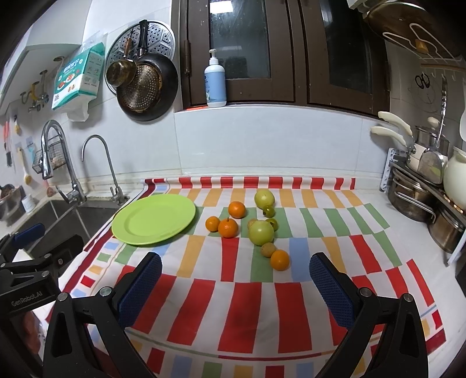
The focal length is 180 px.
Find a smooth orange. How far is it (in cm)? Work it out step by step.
Pixel: (236, 209)
Edge pixels: (228, 209), (245, 209)
Apparent size = 245 - 228 = 17 px
Physical size ~ 4.1 cm
Depth = focal length * physical size / apparent size = 180 * 4.1 / 17 = 43.4 cm
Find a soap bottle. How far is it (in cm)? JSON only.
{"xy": [214, 74], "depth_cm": 41.6}
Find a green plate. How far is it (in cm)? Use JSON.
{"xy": [151, 219], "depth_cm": 41.5}
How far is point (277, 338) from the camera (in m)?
0.177
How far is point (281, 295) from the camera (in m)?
0.238
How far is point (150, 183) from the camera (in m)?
0.581
